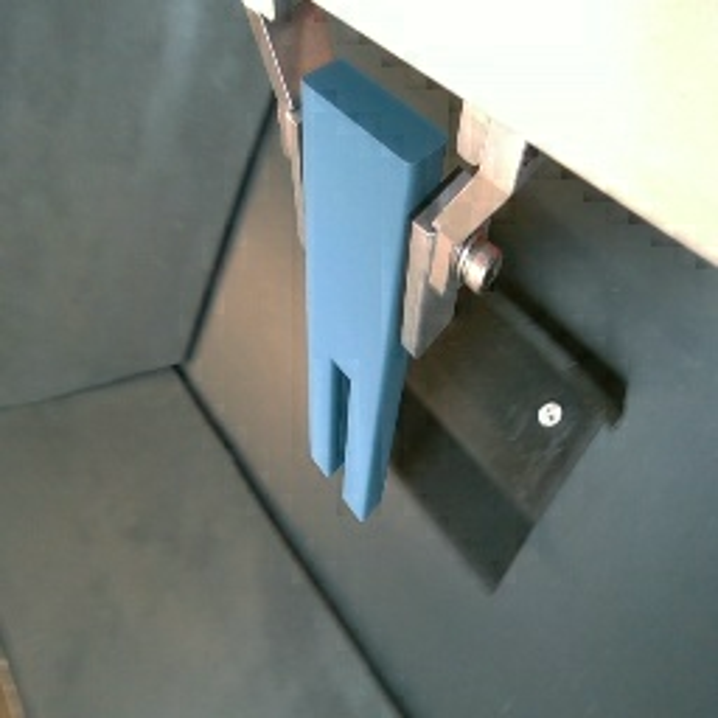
Please report the distance between the lens and the spot at [363, 438]. A rough figure will do.
=> Around 18 cm.
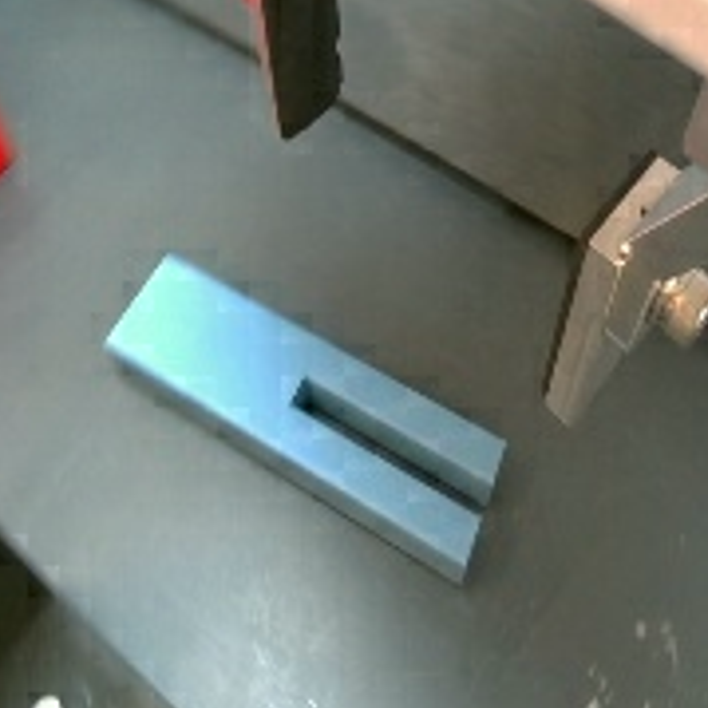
Please report the distance between the lens and the spot at [148, 219]. A rough figure will do.
=> Around 29 cm.
